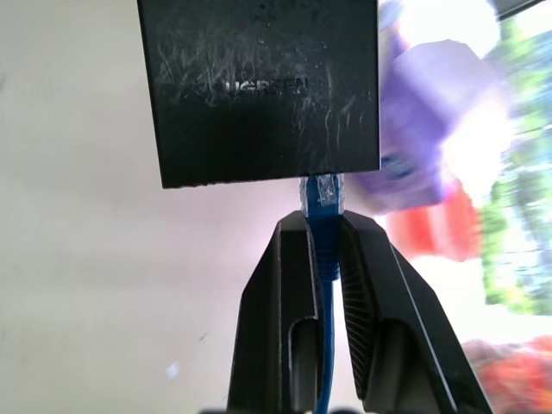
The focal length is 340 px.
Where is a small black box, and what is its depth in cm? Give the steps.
Location: (263, 85)
Edge pixels: (150, 94), (378, 91)
Size in the image = sqrt((378 - 150)^2 + (94 - 91)^2) = 228 px
True size ≈ 4.8 cm
Distance = focal length * true size / size in the image = 340 * 4.8 / 228 = 7.2 cm
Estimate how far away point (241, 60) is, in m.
0.068
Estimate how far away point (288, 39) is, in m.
0.069
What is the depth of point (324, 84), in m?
0.072
